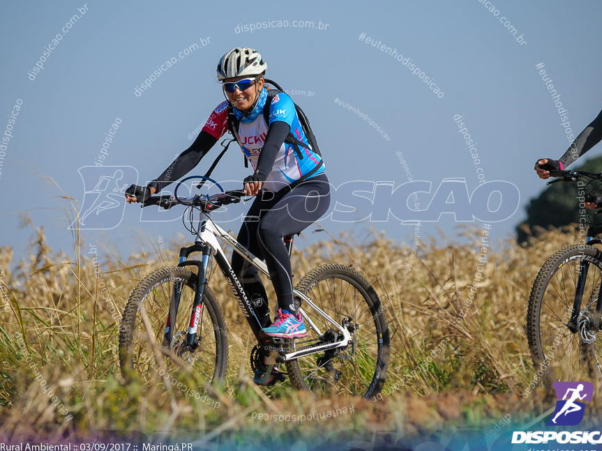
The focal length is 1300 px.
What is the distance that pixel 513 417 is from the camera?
7.37 meters

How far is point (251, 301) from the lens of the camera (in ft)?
31.2

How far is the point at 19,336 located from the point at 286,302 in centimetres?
215

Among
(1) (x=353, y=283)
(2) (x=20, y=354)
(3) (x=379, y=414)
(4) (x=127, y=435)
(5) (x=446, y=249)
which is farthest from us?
(5) (x=446, y=249)

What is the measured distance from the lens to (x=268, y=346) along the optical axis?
9.11 metres

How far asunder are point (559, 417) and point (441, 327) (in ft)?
12.5

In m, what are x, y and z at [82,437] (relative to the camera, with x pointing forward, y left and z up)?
(6.16, 1.03, -1.00)

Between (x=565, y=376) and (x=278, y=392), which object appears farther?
(x=278, y=392)

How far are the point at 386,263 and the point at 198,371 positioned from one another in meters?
4.16

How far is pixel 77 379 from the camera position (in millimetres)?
7842

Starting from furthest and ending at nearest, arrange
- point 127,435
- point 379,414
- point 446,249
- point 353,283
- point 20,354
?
point 446,249 > point 353,283 > point 20,354 > point 379,414 > point 127,435

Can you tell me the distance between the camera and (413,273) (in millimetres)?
14928

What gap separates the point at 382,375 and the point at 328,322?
64 cm

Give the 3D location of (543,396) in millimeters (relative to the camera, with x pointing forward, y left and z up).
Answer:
(7966, -1477, -1043)

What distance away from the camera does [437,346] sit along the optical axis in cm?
1061

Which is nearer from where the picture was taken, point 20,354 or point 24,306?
point 20,354

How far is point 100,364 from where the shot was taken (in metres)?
8.86

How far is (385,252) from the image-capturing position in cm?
1297

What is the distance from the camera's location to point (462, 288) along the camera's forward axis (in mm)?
12235

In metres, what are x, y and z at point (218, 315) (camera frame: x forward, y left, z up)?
(8.81, 0.56, -0.61)

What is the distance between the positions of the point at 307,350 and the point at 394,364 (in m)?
1.42

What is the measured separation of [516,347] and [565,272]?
81.5 inches

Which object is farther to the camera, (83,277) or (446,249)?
(446,249)
